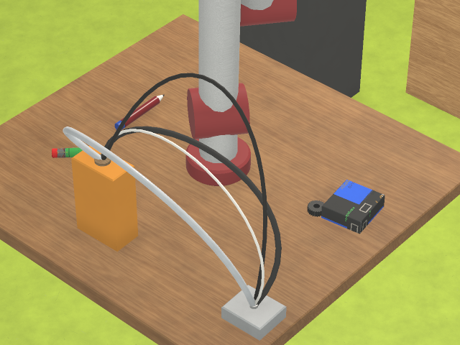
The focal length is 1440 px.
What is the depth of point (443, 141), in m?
4.114
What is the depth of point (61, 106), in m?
2.667
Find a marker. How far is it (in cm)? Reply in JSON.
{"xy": [141, 111], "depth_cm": 263.3}
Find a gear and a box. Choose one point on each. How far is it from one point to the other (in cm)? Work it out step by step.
Gear: at (315, 208), depth ≈ 242.9 cm
Box: at (353, 206), depth ≈ 240.7 cm
Difference in the image plane ≈ 6.3 cm
Depth difference = 242.9 - 240.7 = 2.2 cm
Distance = √(difference in the image plane² + depth difference²) = √(6.3² + 2.2²) = 6.7 cm
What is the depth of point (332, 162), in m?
2.540
